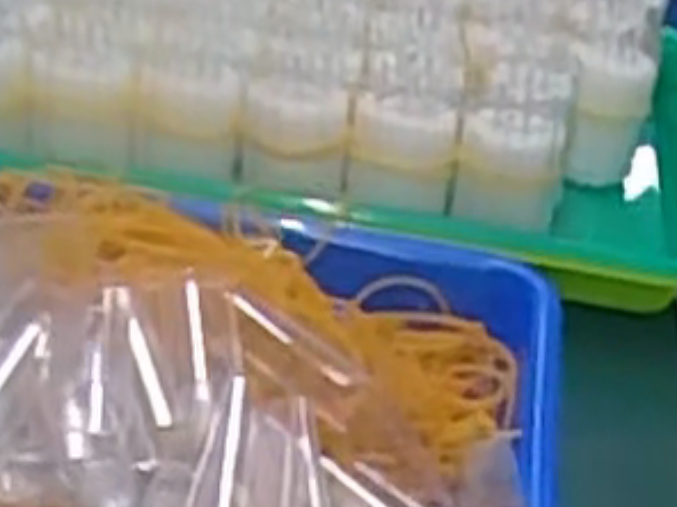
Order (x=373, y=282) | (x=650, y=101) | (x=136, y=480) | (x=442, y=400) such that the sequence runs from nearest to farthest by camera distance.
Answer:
(x=136, y=480) < (x=442, y=400) < (x=373, y=282) < (x=650, y=101)

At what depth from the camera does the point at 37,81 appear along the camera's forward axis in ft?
1.968

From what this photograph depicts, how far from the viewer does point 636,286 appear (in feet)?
1.924

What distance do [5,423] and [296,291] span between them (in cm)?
11.9

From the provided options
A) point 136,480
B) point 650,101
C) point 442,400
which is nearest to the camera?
point 136,480

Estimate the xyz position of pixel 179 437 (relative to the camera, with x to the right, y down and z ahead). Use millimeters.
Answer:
(-44, 51, 429)

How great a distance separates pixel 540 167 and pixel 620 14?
0.142 m

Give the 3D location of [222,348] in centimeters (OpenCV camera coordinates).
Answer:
(-3.4, 2.8, 45.6)

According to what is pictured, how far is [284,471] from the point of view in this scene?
1.400 ft

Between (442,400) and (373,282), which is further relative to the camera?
(373,282)

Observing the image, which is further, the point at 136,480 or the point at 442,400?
the point at 442,400

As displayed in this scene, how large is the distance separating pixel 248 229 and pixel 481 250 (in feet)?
0.283

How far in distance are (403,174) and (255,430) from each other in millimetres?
197

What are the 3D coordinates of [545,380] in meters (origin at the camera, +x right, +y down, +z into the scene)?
(0.069, 0.042, 0.517)

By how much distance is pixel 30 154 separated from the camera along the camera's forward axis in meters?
0.606

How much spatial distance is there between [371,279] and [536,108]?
93mm

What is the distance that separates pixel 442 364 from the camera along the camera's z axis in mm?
521

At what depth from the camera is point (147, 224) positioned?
0.521 meters

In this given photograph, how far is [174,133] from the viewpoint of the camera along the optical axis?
60.9cm

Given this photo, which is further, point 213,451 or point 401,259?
point 401,259

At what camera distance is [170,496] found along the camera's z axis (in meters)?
0.436

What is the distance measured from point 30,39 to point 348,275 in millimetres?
154

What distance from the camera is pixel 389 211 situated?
0.588 meters
